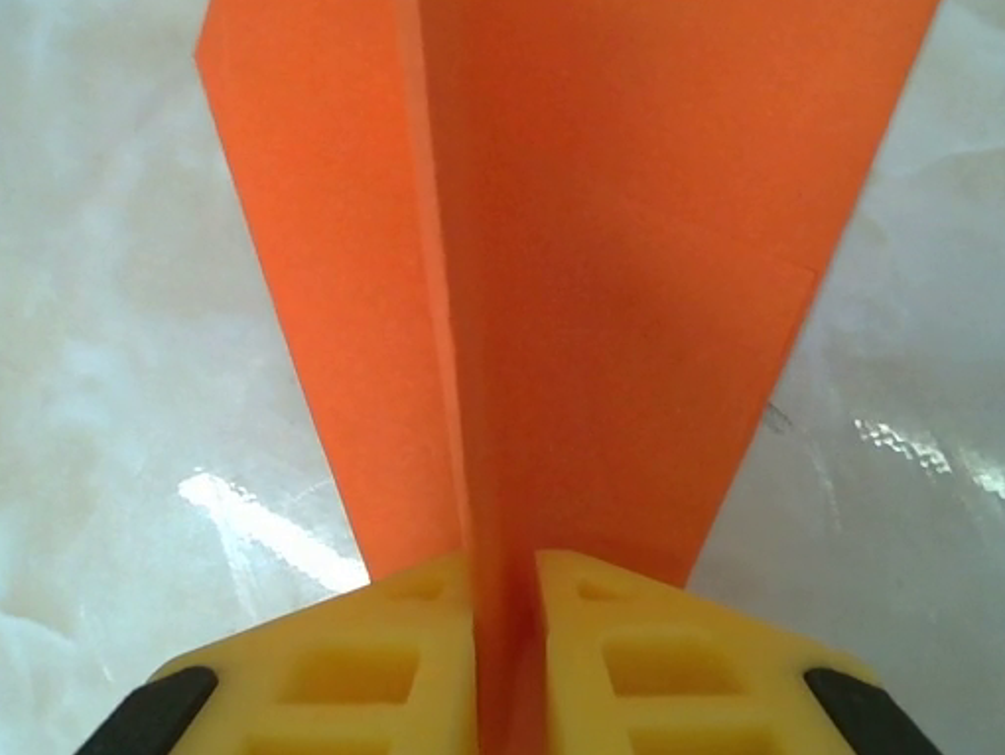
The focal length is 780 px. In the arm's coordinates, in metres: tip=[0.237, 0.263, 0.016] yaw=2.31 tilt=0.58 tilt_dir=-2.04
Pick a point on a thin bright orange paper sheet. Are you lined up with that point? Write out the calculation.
Thin bright orange paper sheet: pixel (556, 77)
Going straight down, the gripper lands at: (522, 578)
Offset right in the picture ≈ 0.004 m
Offset up in the picture ≈ 0.064 m
Picture right, in the arm's axes = (cos(yaw), sin(yaw)) = (cos(2.31), sin(2.31)) = (-0.674, 0.739)
Picture up, in the arm's axes = (-sin(yaw), cos(yaw)) = (-0.739, -0.674)
Move = offset right × picture right + offset up × picture up = 0.004 × (-0.674, 0.739) + 0.064 × (-0.739, -0.674) = (-0.050, -0.040) m
Target = tip + move = (0.237, 0.263) + (-0.050, -0.040) = (0.187, 0.223) m
Distance to move = √((-0.050)² + (-0.040)²) = 0.064 m
Lined up (within 0.02 m)? 0.064 ≥ 0.02, so no
